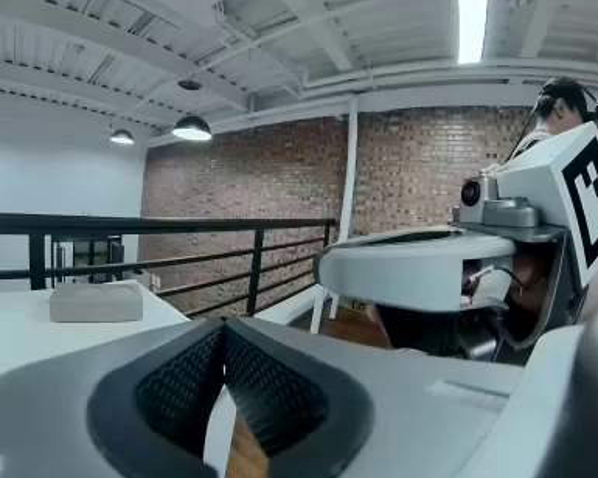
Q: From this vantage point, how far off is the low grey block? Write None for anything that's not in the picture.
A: 0.44 m.
